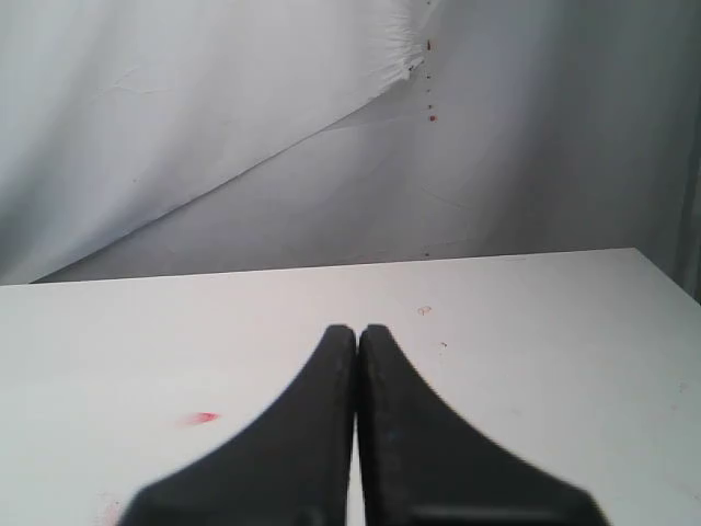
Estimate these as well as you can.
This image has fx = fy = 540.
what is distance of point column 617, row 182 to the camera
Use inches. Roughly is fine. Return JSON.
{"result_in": 39}
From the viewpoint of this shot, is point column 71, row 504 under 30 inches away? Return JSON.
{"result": true}
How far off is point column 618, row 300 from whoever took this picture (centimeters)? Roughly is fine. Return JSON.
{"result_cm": 59}
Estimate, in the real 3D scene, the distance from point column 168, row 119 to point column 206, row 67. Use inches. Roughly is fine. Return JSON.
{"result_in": 4}
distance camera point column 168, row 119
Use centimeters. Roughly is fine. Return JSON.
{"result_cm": 87}
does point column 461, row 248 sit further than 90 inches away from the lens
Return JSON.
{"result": false}
